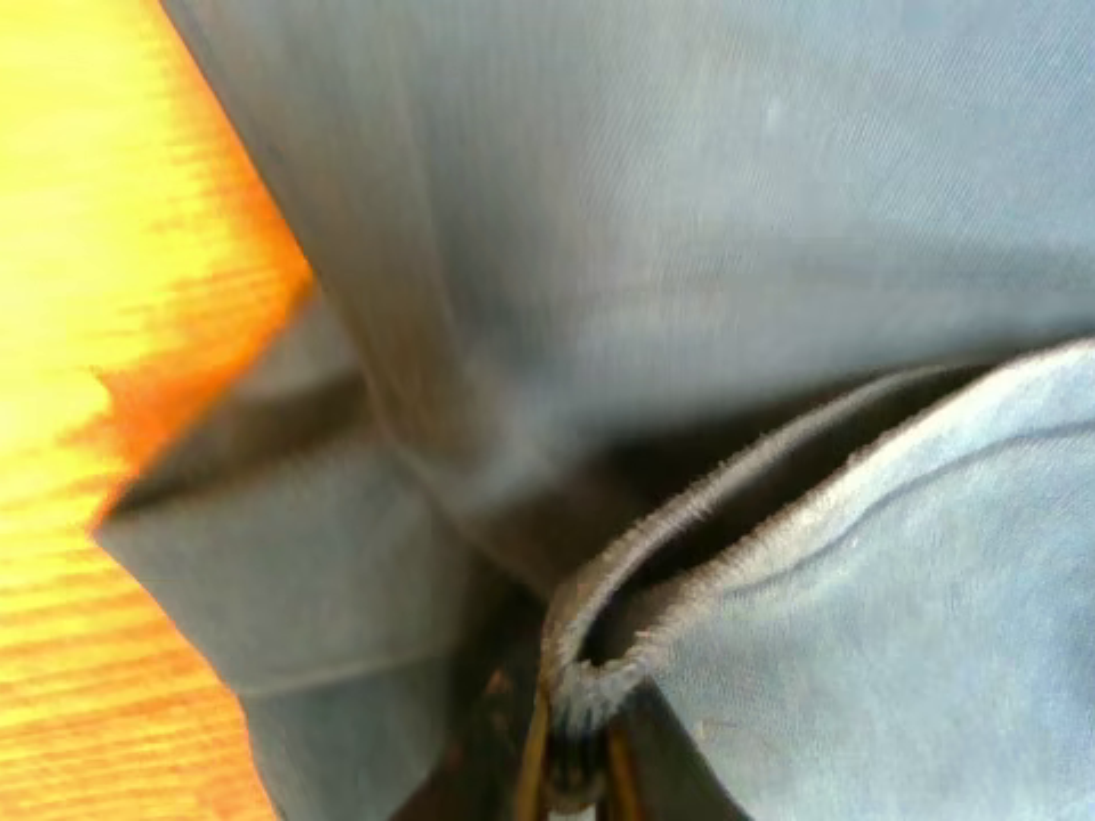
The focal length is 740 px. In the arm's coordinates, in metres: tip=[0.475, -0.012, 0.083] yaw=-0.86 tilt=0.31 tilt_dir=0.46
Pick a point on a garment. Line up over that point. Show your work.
Garment: pixel (801, 379)
Where the gripper would land: (547, 498)
Gap right in the picture ≈ 0.062 m
Gap up in the picture ≈ 0.028 m
Picture right, in the arm's axes = (cos(yaw), sin(yaw)) = (cos(-0.86), sin(-0.86)) = (0.652, -0.758)
Picture up, in the arm's axes = (-sin(yaw), cos(yaw)) = (0.758, 0.652)
Move = gap right × picture right + gap up × picture up = 0.062 × (0.652, -0.758) + 0.028 × (0.758, 0.652) = (0.062, -0.029) m
New position = tip + move = (0.475, -0.012) + (0.062, -0.029) = (0.537, -0.041) m
Length of the move = √(0.062² + (-0.029)²) = 0.068 m
Lined up already (within 0.02 m)? 0.068 ≥ 0.02, so no
